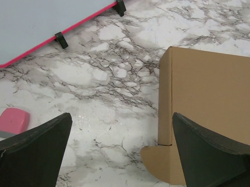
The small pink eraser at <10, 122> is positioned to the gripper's left.
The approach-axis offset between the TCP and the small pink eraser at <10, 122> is 3 in.
